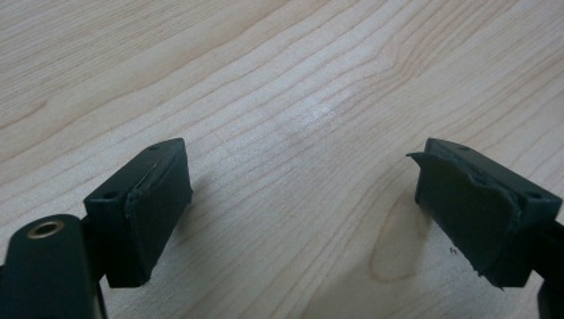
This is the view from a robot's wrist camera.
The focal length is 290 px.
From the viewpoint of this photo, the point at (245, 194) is 102 millimetres away.
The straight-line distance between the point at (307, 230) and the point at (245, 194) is 25 millimetres.
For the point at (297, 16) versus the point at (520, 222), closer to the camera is the point at (520, 222).
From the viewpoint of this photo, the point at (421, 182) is 91 millimetres away.
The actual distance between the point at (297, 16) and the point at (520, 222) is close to 122 millimetres.
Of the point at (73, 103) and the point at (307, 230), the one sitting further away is the point at (73, 103).
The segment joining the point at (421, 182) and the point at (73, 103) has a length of 137 millimetres.
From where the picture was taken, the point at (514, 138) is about 111 millimetres away.
